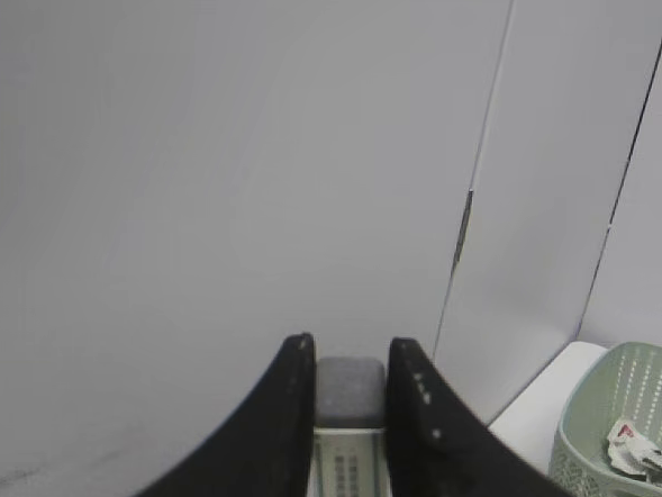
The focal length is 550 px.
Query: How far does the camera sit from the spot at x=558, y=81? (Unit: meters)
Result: Roughly 0.359 meters from the viewpoint.
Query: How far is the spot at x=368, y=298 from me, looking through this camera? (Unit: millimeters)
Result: I'd estimate 259 millimeters.
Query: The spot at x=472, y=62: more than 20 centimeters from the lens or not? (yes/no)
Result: Yes.
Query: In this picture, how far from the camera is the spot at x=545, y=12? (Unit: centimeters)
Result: I'd estimate 31.1 centimeters.
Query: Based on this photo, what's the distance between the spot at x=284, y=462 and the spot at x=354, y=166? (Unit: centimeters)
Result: Somewhere around 15.7 centimeters.
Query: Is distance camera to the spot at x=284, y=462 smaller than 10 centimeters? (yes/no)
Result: Yes.
